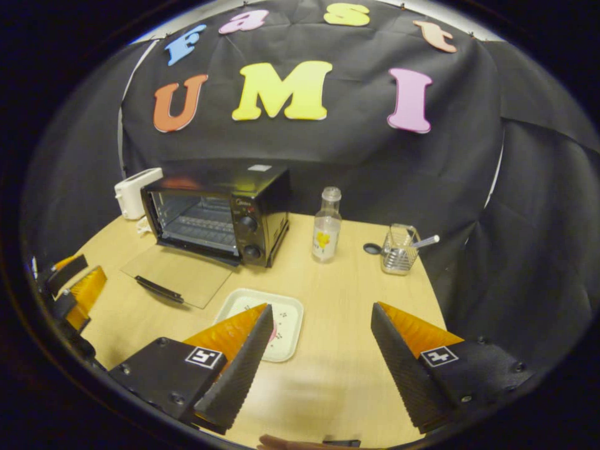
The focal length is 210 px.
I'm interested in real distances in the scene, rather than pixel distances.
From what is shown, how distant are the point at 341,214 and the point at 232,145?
511mm

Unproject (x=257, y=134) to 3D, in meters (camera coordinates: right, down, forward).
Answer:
(-0.158, -0.360, 0.635)

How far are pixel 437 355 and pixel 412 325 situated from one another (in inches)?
1.54

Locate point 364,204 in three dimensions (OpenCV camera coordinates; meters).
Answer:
(0.239, -0.089, 0.715)

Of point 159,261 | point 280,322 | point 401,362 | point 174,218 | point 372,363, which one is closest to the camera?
point 401,362

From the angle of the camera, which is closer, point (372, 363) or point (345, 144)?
point (372, 363)

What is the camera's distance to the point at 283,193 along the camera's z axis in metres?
0.514

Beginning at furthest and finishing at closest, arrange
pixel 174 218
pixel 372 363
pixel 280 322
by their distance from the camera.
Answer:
1. pixel 174 218
2. pixel 280 322
3. pixel 372 363

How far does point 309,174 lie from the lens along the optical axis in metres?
0.695

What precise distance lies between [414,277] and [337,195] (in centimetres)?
30.3

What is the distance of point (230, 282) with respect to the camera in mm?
413

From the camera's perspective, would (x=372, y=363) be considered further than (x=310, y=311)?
No

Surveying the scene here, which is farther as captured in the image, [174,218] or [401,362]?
[174,218]

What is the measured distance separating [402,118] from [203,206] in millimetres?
739

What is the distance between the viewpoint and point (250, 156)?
26.84 inches

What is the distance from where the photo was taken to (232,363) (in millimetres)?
67

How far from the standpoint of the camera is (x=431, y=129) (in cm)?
50.8

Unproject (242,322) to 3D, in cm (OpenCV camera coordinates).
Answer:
(-3.7, 6.9, 10.9)

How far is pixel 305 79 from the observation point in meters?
0.502

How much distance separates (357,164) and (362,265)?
390mm

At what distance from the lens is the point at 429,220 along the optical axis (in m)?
0.690

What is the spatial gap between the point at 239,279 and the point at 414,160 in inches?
26.92

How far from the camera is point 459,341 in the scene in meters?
0.062
